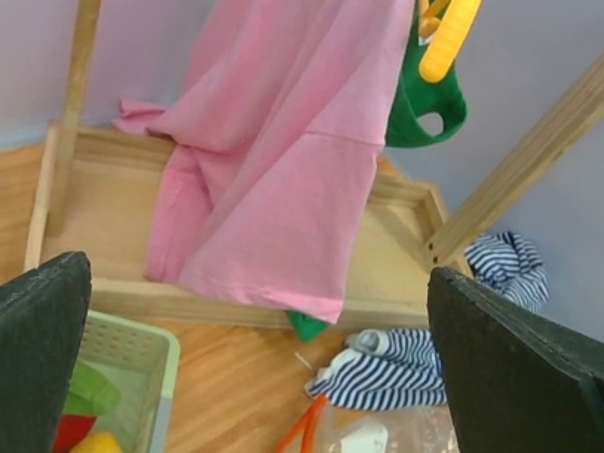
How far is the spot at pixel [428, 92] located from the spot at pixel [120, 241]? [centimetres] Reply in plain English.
Going straight from the spot at pixel [428, 92] to the spot at pixel [120, 241] covers 38.7 cm.

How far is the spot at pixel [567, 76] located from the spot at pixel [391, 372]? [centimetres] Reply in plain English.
Going straight from the spot at pixel [567, 76] to the spot at pixel [391, 372] covers 47.8 cm.

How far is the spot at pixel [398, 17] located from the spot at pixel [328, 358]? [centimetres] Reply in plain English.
Going straight from the spot at pixel [398, 17] to the spot at pixel [328, 358] covers 46.5 cm.

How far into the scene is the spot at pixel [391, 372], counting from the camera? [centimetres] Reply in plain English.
Looking through the camera, the spot at pixel [391, 372] is about 68.3 cm away.

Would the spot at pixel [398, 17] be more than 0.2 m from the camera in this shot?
yep

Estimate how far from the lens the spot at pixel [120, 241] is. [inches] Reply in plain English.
Looking through the camera, the spot at pixel [120, 241] is about 26.8 in away.

